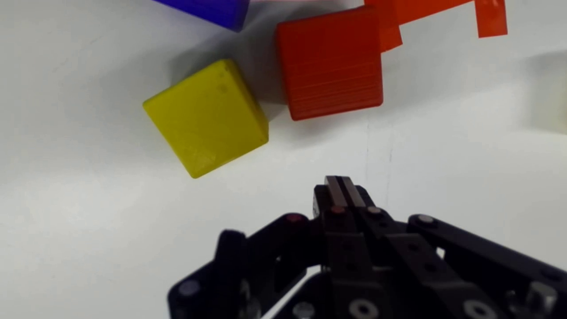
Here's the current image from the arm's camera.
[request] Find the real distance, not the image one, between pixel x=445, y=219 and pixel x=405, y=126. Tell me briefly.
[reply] The 3D distance between pixel x=445, y=219 and pixel x=405, y=126 comes to 3.4 in.
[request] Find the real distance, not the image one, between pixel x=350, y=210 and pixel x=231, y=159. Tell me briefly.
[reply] The 3D distance between pixel x=350, y=210 and pixel x=231, y=159 comes to 2.8 in.
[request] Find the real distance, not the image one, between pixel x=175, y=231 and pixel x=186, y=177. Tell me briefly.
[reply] The 3D distance between pixel x=175, y=231 and pixel x=186, y=177 comes to 1.9 in.
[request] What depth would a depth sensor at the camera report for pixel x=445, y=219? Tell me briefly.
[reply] The range from the camera to pixel x=445, y=219 is 9.5 in.
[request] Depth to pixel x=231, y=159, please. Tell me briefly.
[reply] The image puts pixel x=231, y=159 at a depth of 6.6 in.
